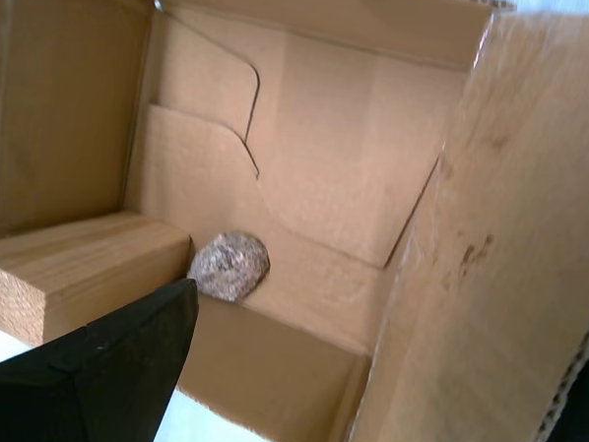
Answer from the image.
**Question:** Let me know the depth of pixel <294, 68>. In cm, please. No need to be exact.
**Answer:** roughly 25 centimeters

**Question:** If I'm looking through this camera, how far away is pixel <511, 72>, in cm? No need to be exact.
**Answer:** roughly 11 centimeters

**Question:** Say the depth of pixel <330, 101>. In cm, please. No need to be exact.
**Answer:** roughly 25 centimeters

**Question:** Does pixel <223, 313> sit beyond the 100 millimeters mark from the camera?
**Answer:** yes

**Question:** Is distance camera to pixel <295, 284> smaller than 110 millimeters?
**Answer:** no

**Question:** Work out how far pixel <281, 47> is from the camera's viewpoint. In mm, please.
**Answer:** roughly 253 millimeters

